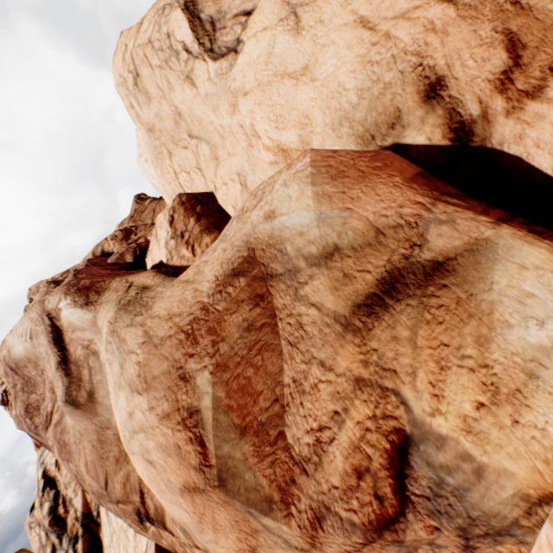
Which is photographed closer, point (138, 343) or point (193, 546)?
point (138, 343)

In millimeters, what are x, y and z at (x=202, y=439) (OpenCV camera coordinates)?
(-1044, 2301, 3906)

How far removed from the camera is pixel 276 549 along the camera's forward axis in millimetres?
3895

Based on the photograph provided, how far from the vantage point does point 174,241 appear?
338 inches

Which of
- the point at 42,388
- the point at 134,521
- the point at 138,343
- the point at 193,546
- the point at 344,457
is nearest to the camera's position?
the point at 344,457

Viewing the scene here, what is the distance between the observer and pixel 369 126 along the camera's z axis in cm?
484

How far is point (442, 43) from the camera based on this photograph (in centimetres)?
430

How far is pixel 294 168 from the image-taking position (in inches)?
165

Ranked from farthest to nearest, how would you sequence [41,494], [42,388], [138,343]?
1. [41,494]
2. [42,388]
3. [138,343]

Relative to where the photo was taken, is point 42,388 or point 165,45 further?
point 42,388

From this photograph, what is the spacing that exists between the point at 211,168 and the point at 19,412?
11.2 metres

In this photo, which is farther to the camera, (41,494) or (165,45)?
(41,494)

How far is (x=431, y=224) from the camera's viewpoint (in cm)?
359

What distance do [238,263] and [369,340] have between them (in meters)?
2.22

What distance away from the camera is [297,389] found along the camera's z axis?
13.1 ft

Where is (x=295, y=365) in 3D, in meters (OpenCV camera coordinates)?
(0.28, 1.34, 4.14)

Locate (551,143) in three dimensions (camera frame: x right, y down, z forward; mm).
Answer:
(3816, -1851, 3834)

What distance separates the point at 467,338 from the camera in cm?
335

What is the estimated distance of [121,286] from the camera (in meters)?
6.54

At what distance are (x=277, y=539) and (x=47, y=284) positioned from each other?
1019 cm

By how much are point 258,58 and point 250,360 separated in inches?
285

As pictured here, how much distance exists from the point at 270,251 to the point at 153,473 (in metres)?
4.07

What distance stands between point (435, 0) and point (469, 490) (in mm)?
6871
